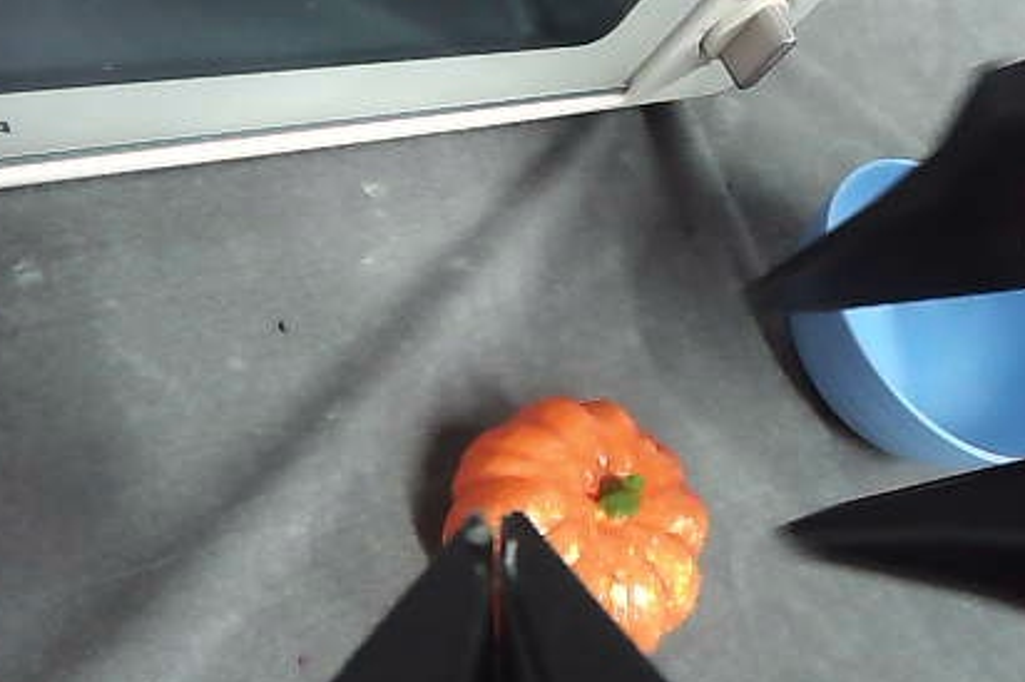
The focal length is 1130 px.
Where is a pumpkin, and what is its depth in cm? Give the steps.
Pixel: (583, 513)
Opposite edges: (475, 441), (701, 567)
Span in pixels = √((701 - 475)² + (567 - 441)²) = 259 px
True span ≈ 8.3 cm
Depth = focal length × true span / span in pixels = 1130 × 8.3 / 259 = 36.2 cm
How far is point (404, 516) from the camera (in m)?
0.371
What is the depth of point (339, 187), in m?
0.423
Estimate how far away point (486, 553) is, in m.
0.108
